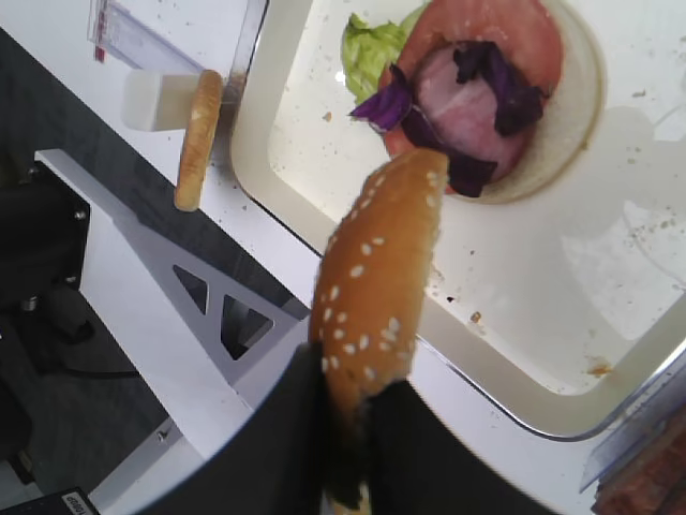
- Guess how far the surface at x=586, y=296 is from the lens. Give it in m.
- Its depth is about 0.244m.
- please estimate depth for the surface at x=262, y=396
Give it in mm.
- About 560mm.
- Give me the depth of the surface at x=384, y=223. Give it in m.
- Approximately 0.094m.
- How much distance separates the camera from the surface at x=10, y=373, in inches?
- Roughly 98.9in.
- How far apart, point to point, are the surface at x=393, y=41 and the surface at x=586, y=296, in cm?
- My estimate is 14.8cm.
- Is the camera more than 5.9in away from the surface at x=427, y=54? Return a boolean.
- True
